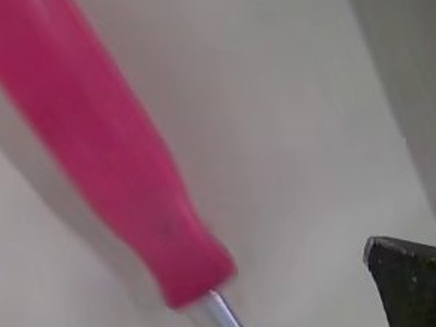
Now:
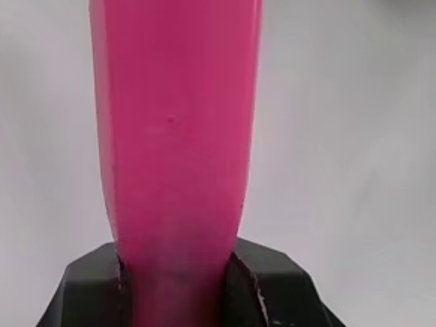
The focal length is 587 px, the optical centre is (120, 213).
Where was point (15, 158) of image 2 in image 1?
[30, 265]
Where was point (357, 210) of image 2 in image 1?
out of view
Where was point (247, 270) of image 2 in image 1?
on the gripper
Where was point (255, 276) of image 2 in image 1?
on the gripper
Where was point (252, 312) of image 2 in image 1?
on the gripper
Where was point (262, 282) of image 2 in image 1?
on the gripper
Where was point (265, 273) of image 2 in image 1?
on the gripper
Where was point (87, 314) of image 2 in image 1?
on the gripper
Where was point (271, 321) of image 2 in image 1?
on the gripper
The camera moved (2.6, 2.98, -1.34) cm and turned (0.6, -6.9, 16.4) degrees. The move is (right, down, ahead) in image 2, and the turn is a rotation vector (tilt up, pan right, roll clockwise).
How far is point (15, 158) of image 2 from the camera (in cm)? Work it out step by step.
In image 1: (30, 265)
Lens distortion: small
Without the rotation = (30, 265) rotated by (-0.6, 6.9, -16.4) degrees = (119, 284)
Parallax in y = 284 − 158 = 126 px
Pixels from centre = 284 − 213 = 71 px
Depth = (focal length × move down − pixels from centre × move ahead) ÷ parallax = (587 × 2.98 − 71 × (-1.34)) ÷ 126 = (1749.26 − (-95.14)) ÷ 126 = 1844.4 ÷ 126 = 14.6 cm
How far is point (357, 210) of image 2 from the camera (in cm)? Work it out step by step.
In image 1: out of view, so can't triangulate
Depth ≈ 16.0 cm
